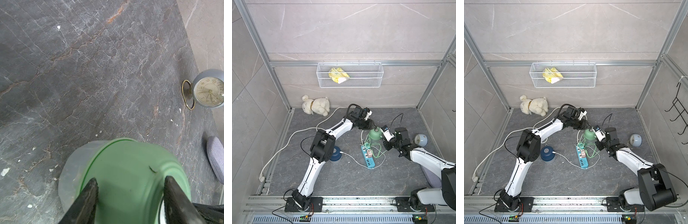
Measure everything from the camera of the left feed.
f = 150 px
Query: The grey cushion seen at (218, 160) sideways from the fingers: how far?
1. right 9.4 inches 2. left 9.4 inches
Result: 1. right 9.4 inches
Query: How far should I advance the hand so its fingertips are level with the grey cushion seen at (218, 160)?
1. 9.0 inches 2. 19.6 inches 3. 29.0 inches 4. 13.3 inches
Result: 1. 9.0 inches
